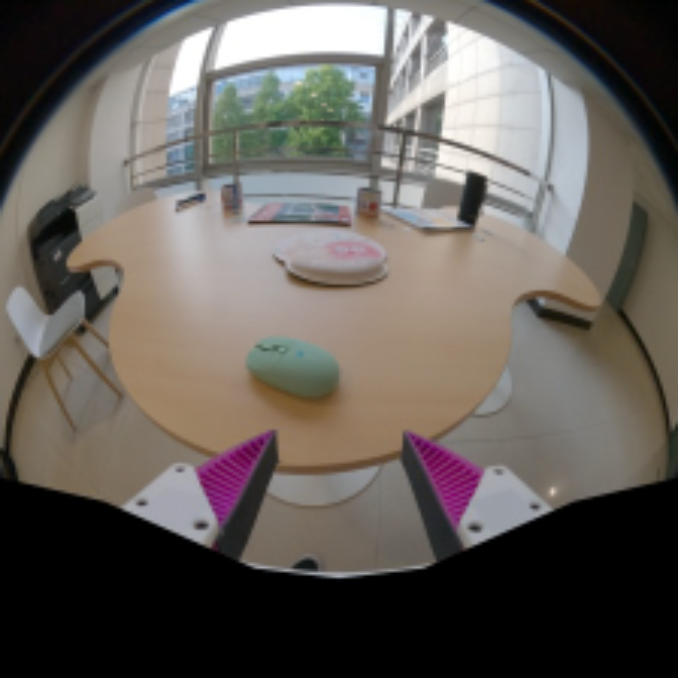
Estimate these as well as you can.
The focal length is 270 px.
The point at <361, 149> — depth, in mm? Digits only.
1672

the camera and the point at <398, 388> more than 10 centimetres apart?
Yes

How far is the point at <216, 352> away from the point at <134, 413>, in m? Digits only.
1.111

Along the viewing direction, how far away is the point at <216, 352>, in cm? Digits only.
29.6

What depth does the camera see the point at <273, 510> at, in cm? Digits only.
76.4

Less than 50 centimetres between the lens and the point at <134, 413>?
No

